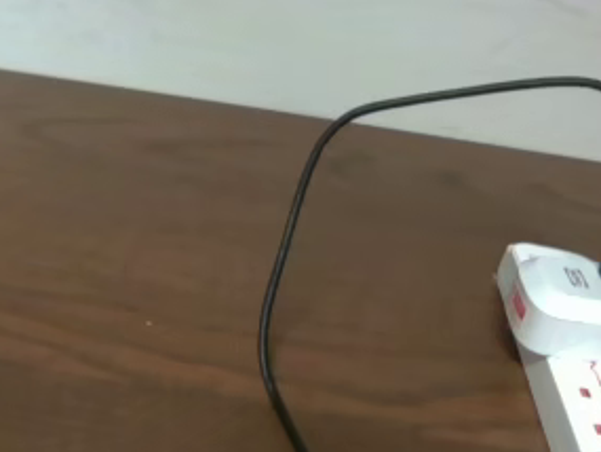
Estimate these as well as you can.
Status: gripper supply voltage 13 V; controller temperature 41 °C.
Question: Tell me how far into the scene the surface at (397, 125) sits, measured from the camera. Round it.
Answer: About 24 inches.

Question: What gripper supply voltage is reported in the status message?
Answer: 13 V

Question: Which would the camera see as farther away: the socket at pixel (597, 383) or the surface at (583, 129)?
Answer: The surface at (583, 129).

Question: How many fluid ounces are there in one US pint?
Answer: 16 fluid ounces

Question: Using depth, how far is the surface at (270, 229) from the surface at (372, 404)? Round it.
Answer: About 6 inches.

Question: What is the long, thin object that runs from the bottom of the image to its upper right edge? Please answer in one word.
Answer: Cable

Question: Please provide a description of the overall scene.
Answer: The photograph shows a brown surface with a wood-grain appearance, bordered by a pale area along the top. A thin black line of flexible material curves across the middle, and a white electrical item with red markings is partly visible at the lower right.

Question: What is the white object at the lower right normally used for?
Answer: Supplying power to electrical devices

